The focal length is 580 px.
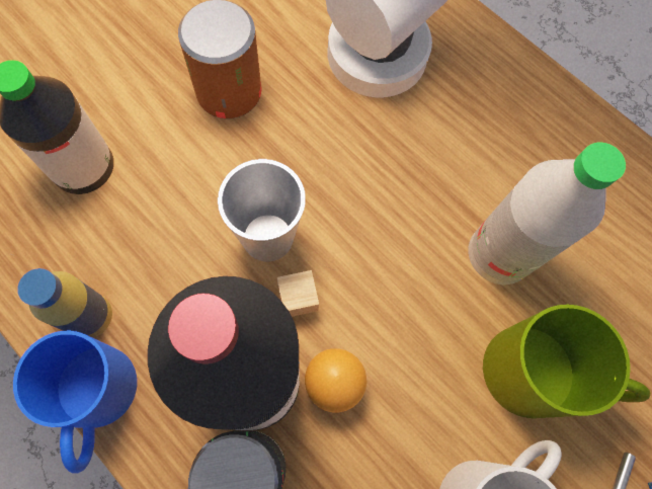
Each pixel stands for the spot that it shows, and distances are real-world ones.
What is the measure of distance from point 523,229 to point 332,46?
0.998 ft

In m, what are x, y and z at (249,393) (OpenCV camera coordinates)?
(-0.040, 0.078, 0.307)

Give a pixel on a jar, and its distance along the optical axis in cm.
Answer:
(237, 480), 39.3 cm

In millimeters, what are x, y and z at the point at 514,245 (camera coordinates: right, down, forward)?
(162, 1, 503)

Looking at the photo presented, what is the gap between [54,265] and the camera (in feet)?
1.91

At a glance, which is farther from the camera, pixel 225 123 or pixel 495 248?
pixel 225 123

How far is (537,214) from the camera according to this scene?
0.45m

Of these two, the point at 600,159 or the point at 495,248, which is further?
the point at 495,248

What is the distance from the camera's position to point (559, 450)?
47.5 cm

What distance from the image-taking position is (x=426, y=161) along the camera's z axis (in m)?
0.64

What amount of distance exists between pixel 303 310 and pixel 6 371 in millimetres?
1054

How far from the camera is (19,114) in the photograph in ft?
1.57

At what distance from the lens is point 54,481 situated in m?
1.24

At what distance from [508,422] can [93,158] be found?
0.48 m

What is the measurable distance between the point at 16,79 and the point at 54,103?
38 millimetres

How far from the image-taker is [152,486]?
525 mm

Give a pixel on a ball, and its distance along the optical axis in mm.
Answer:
(335, 380), 506 mm

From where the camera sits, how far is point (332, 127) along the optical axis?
25.39 inches
